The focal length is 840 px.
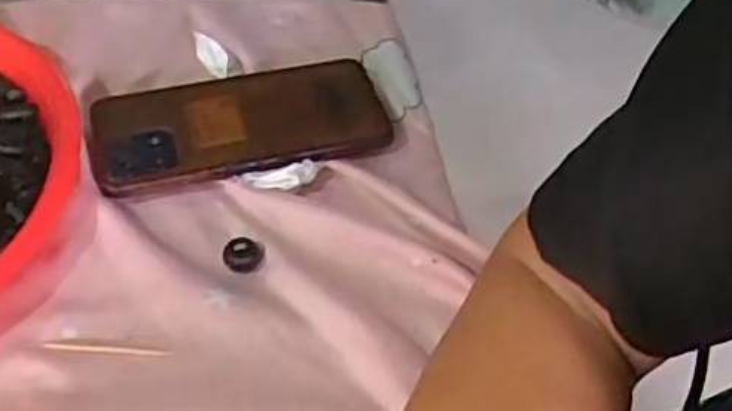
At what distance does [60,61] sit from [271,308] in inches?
8.50

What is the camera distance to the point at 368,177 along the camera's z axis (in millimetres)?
466

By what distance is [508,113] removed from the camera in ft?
5.623

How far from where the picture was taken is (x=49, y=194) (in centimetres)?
44.4

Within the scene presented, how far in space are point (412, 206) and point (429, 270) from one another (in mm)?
45

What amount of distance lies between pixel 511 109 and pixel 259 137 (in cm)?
129.8

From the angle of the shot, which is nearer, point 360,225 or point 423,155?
point 360,225

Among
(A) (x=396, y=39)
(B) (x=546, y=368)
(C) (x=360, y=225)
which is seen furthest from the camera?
(A) (x=396, y=39)

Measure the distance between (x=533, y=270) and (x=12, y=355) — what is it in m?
0.238

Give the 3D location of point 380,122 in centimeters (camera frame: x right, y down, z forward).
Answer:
(0.8, -4.9, 49.4)

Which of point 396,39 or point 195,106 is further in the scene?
point 396,39

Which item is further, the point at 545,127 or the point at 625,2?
the point at 545,127

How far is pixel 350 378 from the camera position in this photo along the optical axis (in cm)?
39.0

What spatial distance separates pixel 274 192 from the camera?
0.453 meters

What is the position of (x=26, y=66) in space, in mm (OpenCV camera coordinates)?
(-199, -82, 492)

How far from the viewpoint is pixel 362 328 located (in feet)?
1.330

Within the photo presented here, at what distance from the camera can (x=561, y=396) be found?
32.3cm

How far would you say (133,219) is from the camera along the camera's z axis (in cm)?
44.4

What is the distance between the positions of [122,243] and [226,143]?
79mm

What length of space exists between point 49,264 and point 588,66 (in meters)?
1.473

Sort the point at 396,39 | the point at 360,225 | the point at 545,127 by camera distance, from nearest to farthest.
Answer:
the point at 360,225
the point at 396,39
the point at 545,127

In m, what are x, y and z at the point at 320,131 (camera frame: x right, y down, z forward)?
(-0.026, -0.042, 0.479)

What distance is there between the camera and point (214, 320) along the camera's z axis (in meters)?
0.405
